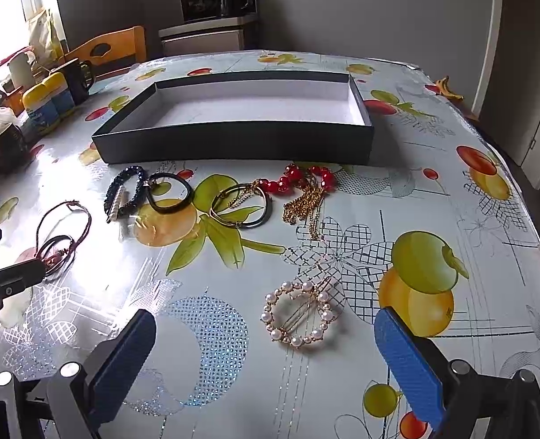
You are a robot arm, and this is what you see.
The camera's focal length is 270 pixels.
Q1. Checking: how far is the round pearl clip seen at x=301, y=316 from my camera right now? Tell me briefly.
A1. The camera sees the round pearl clip seen at x=301, y=316 at a depth of 15.1 cm.

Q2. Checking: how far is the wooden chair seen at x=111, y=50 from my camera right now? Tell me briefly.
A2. The camera sees the wooden chair seen at x=111, y=50 at a depth of 68.9 cm.

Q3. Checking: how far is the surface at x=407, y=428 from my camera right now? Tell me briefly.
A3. The camera sees the surface at x=407, y=428 at a depth of 9.8 cm.

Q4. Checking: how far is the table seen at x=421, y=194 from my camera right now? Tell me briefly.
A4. The camera sees the table seen at x=421, y=194 at a depth of 21.8 cm.

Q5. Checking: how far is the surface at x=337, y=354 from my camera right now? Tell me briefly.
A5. The camera sees the surface at x=337, y=354 at a depth of 13.3 cm.

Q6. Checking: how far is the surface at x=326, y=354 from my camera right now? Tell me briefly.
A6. The camera sees the surface at x=326, y=354 at a depth of 13.4 cm.

